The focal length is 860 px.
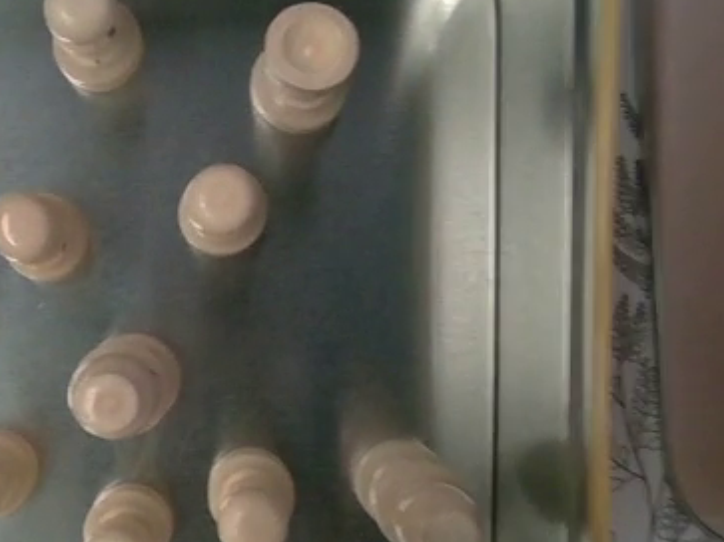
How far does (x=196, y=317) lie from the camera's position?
0.520 ft

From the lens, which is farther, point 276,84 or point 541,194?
point 541,194

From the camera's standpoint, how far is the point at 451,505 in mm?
127

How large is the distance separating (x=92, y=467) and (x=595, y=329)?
92 mm

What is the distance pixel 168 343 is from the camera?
158mm

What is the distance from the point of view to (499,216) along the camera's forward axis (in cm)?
16.8

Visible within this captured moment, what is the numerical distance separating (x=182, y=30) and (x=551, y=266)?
8.1cm

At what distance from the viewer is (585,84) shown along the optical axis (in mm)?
123

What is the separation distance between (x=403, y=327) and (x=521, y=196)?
0.106 ft

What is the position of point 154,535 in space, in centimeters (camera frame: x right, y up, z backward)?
(-3.7, -4.7, -14.6)

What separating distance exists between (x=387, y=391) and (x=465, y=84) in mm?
59

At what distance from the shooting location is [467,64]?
168mm

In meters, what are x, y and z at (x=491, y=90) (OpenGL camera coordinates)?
(0.023, 0.033, -0.168)

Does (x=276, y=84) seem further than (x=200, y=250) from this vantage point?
No

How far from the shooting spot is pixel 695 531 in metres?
0.177

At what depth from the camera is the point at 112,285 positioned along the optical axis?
15.6 centimetres

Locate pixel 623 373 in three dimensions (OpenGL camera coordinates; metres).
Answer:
(0.049, -0.020, -0.175)

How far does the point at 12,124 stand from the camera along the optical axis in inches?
6.05

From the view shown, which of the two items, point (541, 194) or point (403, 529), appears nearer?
point (403, 529)

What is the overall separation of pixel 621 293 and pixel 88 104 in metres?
0.108

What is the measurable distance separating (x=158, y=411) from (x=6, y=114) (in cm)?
6.5
